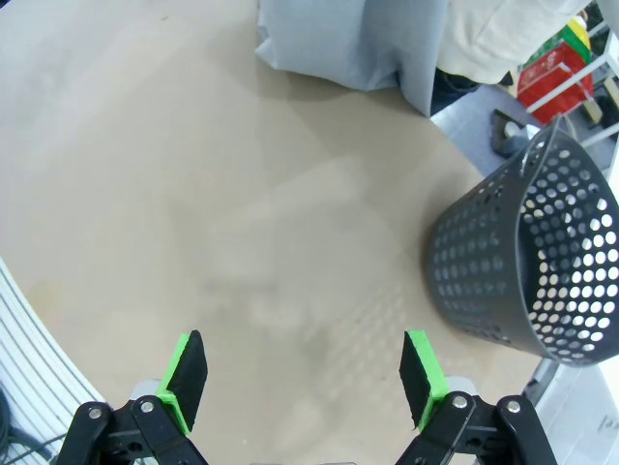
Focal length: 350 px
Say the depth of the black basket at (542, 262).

Around 44.3 cm.

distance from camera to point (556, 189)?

Around 37.1 cm.

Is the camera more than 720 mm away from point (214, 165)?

No.

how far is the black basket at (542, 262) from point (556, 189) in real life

Around 12.4 cm.

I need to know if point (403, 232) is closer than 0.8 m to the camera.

Yes.

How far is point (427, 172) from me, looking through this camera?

Around 46.7 cm.

